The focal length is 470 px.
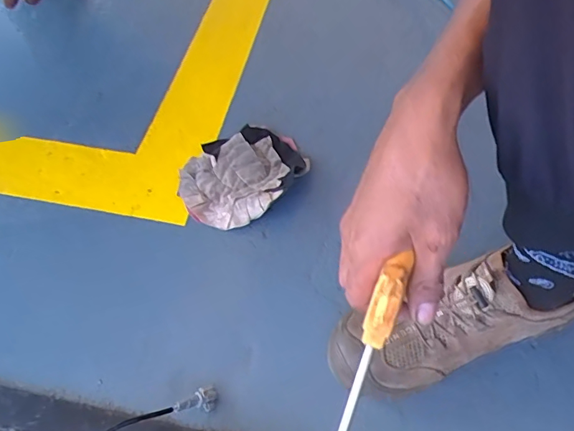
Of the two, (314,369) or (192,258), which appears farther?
(192,258)

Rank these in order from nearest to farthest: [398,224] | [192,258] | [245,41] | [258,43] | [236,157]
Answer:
[398,224], [192,258], [236,157], [258,43], [245,41]

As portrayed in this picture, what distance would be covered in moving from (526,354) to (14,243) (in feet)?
2.084

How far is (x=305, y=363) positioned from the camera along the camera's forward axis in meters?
0.519

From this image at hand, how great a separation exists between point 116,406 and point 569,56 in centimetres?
49.8

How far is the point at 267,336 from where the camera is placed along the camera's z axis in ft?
1.737

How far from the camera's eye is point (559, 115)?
26.7cm

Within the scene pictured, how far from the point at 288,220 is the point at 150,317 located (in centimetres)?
20.9

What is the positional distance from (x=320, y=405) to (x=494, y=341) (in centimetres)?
18.7

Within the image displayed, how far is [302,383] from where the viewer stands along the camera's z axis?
50.7 centimetres

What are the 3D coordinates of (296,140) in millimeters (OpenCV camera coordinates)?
(13, -110, 688)

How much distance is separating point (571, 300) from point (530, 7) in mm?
333

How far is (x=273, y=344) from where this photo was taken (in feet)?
1.725

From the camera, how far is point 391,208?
1.023 ft

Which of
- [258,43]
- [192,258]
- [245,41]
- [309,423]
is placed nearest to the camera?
[309,423]

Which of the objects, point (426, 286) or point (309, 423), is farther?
point (309, 423)

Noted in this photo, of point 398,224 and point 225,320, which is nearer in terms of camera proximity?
point 398,224

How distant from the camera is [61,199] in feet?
2.094

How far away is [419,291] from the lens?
0.327 metres

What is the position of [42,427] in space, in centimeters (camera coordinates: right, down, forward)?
(-24.7, 21.3, 47.4)

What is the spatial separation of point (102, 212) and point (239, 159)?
19.7cm

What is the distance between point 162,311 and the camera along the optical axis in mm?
560

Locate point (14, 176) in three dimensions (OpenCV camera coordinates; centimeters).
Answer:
(-38.7, -5.5, 66.7)
